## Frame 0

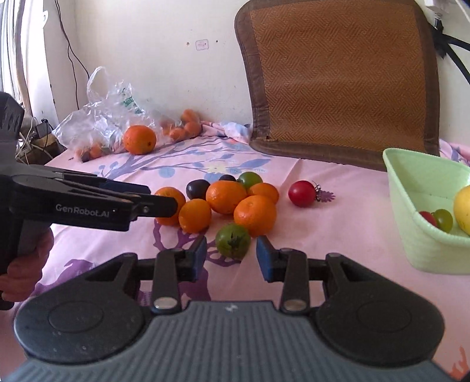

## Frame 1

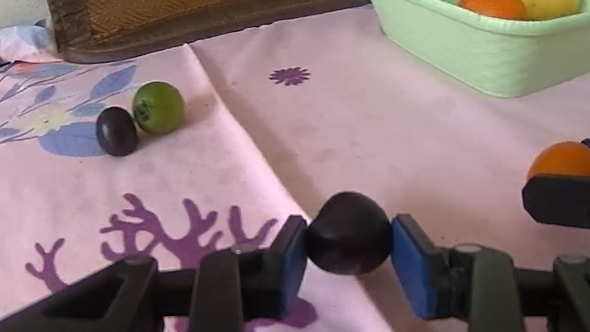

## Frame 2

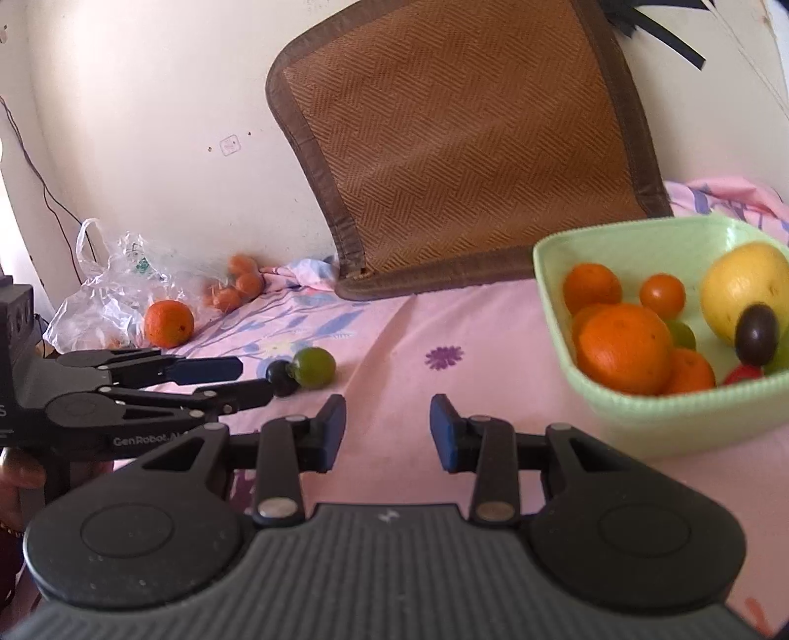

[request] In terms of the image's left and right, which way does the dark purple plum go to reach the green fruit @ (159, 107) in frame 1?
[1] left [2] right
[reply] 1
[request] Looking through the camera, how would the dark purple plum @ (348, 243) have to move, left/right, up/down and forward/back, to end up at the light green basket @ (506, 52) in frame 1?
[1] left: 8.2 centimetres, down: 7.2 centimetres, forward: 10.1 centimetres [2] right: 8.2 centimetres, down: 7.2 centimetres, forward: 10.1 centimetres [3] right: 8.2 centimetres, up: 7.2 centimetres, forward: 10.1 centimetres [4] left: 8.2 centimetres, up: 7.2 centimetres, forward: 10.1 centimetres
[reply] 3
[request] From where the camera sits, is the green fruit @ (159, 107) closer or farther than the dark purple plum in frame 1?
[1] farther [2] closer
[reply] 1
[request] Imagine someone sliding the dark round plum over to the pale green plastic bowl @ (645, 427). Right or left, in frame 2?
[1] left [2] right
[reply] 2
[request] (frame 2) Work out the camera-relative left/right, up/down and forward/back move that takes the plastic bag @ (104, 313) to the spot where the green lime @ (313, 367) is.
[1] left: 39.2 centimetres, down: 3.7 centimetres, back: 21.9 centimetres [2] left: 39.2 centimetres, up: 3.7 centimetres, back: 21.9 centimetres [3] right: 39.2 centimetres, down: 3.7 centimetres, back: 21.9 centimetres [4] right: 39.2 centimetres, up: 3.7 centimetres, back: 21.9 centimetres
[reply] 3
